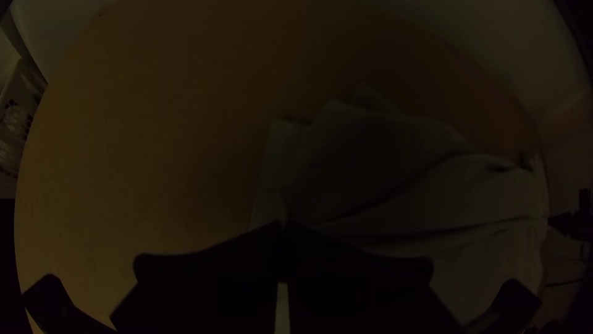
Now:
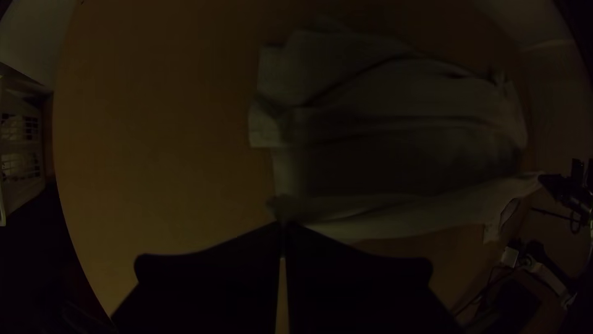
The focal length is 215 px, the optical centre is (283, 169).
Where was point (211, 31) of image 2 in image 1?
[211, 82]
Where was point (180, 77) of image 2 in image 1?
[154, 137]
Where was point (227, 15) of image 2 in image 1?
[237, 65]
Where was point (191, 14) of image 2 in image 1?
[193, 55]
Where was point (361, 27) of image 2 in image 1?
[407, 107]
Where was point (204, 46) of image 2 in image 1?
[197, 101]
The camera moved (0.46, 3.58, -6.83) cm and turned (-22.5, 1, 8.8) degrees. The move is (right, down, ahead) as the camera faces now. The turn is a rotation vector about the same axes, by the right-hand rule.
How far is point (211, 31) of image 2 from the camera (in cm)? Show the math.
Same point in image 1: (211, 82)
Lens distortion: too large to triangulate
Depth ≈ 17.8 cm
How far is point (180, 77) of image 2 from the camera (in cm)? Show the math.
Same point in image 1: (154, 137)
Lens distortion: too large to triangulate
Depth ≈ 17.9 cm
